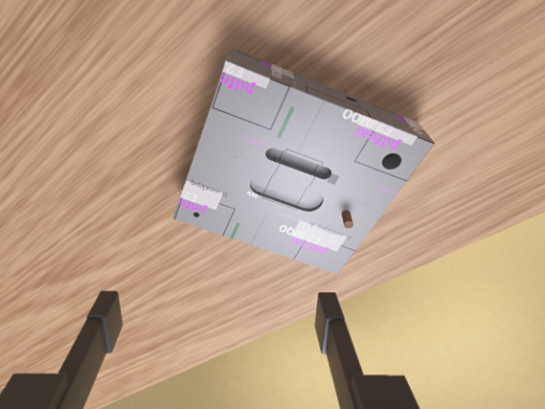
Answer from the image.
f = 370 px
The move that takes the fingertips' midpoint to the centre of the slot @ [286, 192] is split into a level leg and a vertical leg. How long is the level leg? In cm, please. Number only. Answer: 4
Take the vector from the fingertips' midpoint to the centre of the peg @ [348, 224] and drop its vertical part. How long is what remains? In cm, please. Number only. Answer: 8
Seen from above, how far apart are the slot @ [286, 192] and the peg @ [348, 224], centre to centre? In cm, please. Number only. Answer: 5
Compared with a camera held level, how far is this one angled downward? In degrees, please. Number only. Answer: 54
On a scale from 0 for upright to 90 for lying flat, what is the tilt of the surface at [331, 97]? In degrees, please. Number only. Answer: 0
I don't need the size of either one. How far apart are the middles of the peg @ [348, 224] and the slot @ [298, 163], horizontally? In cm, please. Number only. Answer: 6
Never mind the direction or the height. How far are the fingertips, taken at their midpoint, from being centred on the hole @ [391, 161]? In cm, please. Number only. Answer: 10
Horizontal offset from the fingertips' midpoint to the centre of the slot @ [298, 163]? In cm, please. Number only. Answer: 4
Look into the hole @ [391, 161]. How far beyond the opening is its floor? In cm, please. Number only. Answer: 2
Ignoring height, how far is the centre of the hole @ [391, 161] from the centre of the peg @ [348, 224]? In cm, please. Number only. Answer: 5
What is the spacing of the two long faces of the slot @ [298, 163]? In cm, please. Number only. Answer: 1
